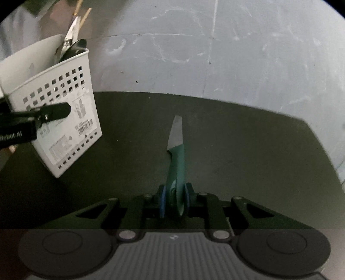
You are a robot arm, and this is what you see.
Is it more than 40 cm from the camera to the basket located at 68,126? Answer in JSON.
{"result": false}
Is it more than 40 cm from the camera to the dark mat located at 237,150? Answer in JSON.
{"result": false}
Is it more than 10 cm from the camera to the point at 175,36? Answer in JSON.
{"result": true}
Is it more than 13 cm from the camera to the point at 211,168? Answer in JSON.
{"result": true}
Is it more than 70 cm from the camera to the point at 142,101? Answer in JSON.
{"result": false}
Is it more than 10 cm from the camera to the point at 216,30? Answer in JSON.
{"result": true}
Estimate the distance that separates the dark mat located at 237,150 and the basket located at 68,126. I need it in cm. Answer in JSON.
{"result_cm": 23.8}
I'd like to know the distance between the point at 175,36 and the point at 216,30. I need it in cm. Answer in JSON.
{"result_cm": 9.0}
